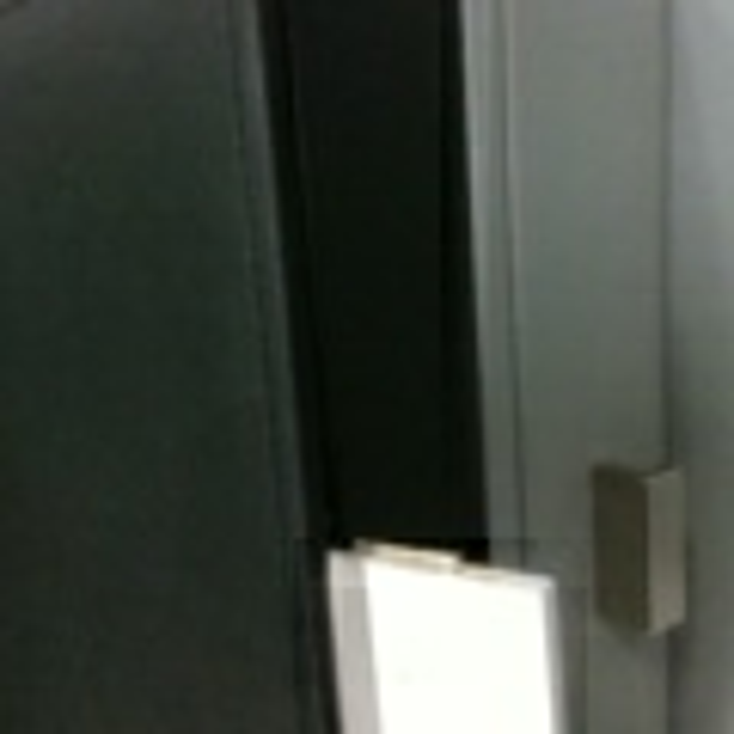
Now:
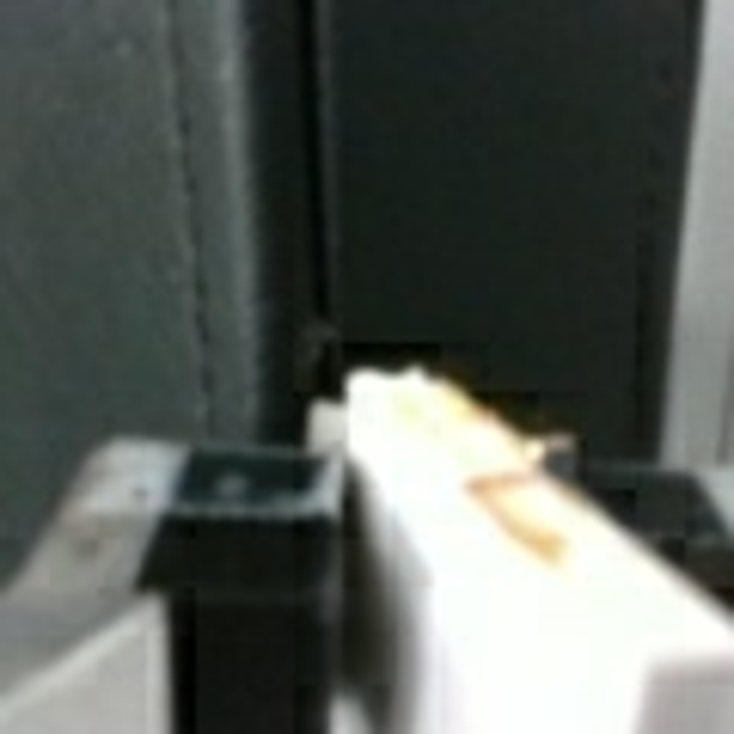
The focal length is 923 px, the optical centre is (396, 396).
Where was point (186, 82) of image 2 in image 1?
[275, 426]
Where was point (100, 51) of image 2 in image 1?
[234, 410]
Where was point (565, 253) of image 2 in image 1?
[428, 471]
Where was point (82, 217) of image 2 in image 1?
[217, 471]
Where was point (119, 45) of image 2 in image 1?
[243, 409]
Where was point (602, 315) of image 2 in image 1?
[448, 496]
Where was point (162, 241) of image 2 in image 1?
[260, 483]
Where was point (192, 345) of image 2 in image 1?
[274, 524]
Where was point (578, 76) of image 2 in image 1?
[425, 400]
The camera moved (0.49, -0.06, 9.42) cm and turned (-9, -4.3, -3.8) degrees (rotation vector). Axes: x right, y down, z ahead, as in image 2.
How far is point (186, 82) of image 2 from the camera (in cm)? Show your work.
Match in image 1: (275, 426)
Lens distortion: small
Corrected for the turn = (275, 426) rotated by (9, 4.3, 3.8) degrees = (347, 275)
Disparity in y = 275 - 82 = 193 px
Pixels from centre = 275 - 396 = -121 px
Depth = (focal length · move down - pixels from centre · move ahead) / disparity = (923 · (-0.06) - (-121) · 9.42) / 193 = (-55.38 - (-1139.82)) / 193 = 1084.44 / 193 = 5.6 cm
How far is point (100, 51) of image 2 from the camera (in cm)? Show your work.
Match in image 1: (234, 410)
Lens distortion: small
Corrected for the turn = (234, 410) rotated by (9, 4.3, 3.8) degrees = (308, 256)
Disparity in x = 308 - 100 = 208 px
Pixels from centre = 308 - 396 = -88 px
Depth = (focal length · move right - pixels from centre · move ahead) / disparity = (923 · 0.49 - (-88) · 9.42) / 208 = (452.27 - (-828.96)) / 208 = 1281.23 / 208 = 6.2 cm
